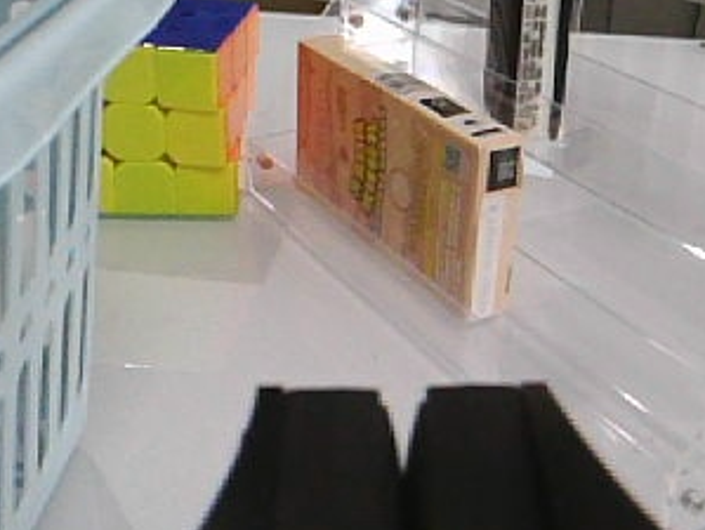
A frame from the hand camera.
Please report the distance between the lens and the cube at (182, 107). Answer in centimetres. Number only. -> 54.9
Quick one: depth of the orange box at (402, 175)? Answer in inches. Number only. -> 20.2
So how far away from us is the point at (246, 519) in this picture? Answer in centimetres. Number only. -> 9.3
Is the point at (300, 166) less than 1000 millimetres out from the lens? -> Yes
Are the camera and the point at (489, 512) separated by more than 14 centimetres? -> No
